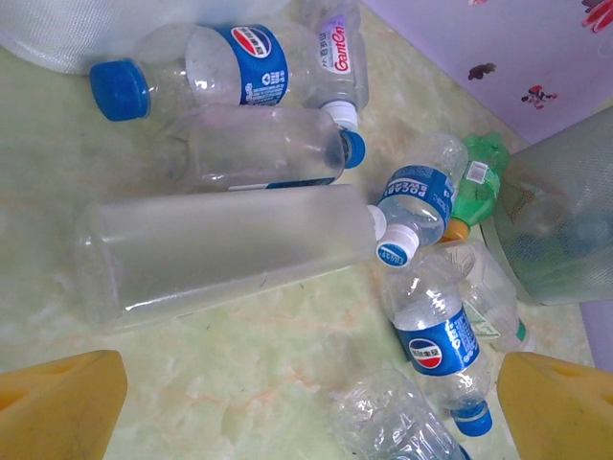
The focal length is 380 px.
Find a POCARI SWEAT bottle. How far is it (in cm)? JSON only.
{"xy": [416, 201], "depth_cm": 30.8}
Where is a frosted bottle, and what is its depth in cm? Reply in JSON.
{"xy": [160, 258], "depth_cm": 16.0}
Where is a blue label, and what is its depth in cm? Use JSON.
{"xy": [262, 64], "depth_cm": 23.6}
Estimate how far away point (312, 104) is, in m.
0.309
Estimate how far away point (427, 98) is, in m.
0.503
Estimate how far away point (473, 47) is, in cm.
56.3
